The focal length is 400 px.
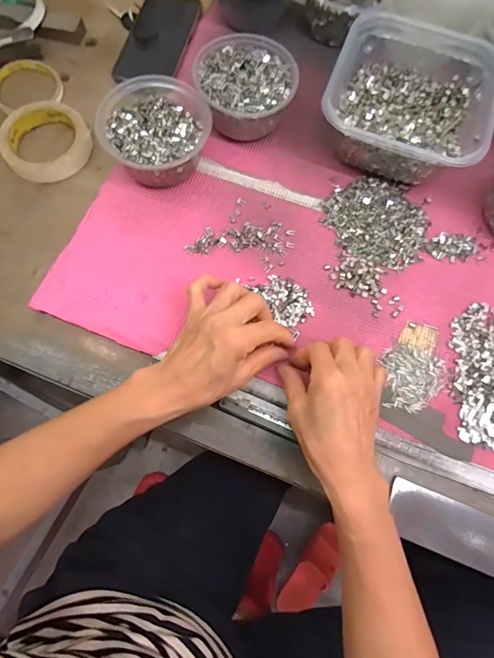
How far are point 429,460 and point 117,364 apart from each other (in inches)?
12.51

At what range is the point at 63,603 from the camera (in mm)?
410

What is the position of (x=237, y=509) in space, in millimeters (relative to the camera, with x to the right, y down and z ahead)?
(-14, 266, 585)

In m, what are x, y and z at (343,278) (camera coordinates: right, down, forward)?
(0.103, -0.054, 0.425)

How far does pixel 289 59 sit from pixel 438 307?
0.32 meters

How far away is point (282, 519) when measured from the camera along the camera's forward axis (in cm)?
100.4

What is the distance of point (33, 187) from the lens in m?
0.46

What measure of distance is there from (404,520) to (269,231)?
1.039 feet

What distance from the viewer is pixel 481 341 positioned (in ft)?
1.34

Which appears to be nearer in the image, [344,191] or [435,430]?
[435,430]

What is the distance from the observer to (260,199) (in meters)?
0.46

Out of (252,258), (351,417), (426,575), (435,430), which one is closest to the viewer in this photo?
(351,417)

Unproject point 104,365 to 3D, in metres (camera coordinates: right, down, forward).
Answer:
(-0.145, 0.037, 0.403)

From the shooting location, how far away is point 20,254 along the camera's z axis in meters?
0.43

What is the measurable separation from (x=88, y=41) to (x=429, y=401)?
2.009 ft

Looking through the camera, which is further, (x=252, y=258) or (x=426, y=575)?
(x=426, y=575)

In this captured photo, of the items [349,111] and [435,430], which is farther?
[349,111]

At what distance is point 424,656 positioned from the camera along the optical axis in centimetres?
29.2

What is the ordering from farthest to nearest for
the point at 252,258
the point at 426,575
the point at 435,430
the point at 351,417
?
the point at 426,575
the point at 252,258
the point at 435,430
the point at 351,417

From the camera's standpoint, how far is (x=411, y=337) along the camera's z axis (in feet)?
1.35

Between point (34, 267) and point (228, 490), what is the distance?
0.40m

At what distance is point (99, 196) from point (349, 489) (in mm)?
395

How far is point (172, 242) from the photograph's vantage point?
432 mm
